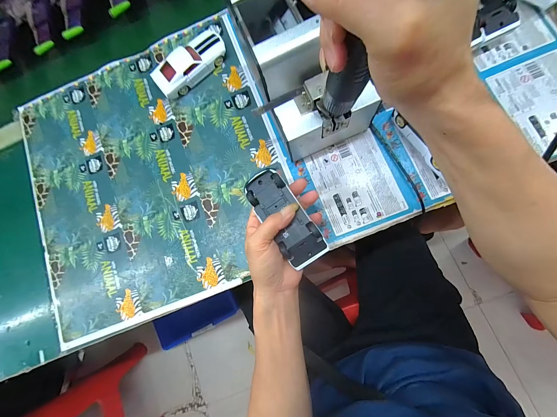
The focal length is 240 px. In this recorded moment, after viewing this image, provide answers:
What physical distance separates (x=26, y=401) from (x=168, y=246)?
860 mm

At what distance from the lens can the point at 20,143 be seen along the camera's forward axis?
443 millimetres

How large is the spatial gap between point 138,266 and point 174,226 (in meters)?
0.087

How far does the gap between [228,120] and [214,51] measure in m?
0.114

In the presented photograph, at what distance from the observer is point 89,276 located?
0.388 m

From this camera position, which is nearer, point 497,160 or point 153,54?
point 497,160

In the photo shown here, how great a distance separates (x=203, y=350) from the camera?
1.067 metres

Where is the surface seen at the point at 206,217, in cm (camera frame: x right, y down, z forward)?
(-11.4, 1.4, 37.3)

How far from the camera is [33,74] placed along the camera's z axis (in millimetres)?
512

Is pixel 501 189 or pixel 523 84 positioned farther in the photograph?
pixel 523 84

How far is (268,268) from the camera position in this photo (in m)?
0.271

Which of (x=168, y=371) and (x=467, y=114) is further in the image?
(x=168, y=371)

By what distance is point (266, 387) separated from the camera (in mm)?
300

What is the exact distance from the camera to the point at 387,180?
34.2 centimetres

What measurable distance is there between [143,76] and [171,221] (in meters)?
0.273

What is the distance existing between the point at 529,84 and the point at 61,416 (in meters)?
1.395

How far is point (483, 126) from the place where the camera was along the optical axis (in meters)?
0.153

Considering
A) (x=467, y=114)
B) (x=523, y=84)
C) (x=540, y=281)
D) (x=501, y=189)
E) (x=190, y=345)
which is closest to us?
(x=467, y=114)

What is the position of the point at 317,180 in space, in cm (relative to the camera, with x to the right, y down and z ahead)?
(5.8, -4.2, 35.7)

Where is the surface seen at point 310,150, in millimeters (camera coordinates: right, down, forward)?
(49, -89, 362)

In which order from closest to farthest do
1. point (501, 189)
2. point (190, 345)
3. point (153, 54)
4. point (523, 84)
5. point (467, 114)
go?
point (467, 114) → point (501, 189) → point (523, 84) → point (153, 54) → point (190, 345)

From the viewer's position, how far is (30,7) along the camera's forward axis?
44.0 cm

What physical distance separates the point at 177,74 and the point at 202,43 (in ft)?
0.228
